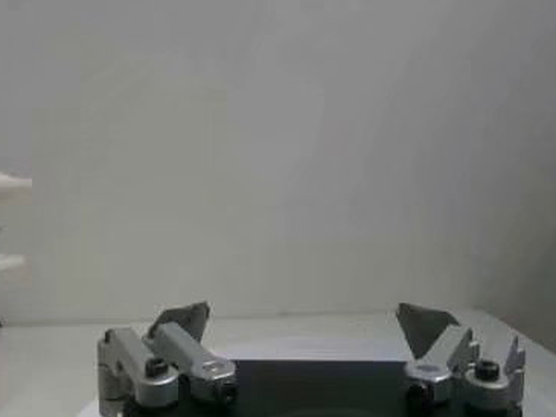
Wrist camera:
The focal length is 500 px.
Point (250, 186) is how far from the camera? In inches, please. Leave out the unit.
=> 26.4
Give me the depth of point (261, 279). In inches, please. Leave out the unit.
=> 26.9
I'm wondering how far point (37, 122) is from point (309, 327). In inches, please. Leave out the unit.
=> 17.6
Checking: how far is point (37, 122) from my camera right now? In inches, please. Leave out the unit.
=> 25.9
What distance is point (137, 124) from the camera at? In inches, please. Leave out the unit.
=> 26.0
